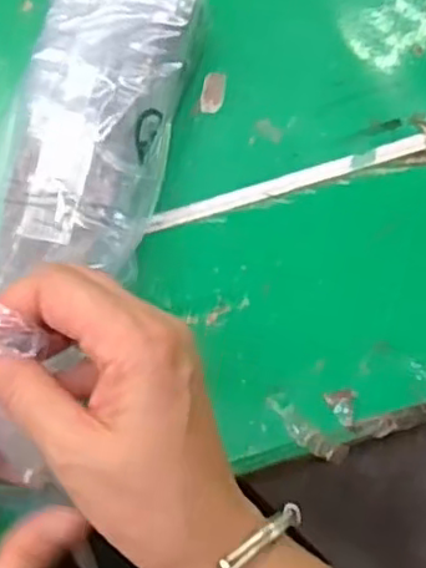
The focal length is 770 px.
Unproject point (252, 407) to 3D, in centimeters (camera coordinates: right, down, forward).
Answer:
(2.2, 7.0, 43.1)

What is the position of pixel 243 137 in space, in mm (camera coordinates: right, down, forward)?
(18, -86, 478)

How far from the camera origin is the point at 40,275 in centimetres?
28.1

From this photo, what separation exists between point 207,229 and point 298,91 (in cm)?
10.6

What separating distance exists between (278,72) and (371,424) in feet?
0.731

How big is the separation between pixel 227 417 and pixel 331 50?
9.39 inches

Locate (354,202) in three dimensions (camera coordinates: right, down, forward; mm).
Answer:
(83, -47, 468)

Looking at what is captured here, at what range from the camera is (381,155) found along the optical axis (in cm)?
47.6

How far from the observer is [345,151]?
0.476m

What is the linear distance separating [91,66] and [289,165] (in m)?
0.127

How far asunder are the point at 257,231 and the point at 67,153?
118 mm

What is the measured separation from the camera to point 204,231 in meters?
0.460

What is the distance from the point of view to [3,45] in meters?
0.496

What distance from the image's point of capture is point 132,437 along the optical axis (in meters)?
0.266

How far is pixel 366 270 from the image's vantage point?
0.458 meters

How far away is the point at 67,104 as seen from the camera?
1.398 feet

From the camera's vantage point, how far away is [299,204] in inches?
18.30

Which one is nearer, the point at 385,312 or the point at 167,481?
the point at 167,481

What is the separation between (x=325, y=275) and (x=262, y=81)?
130mm
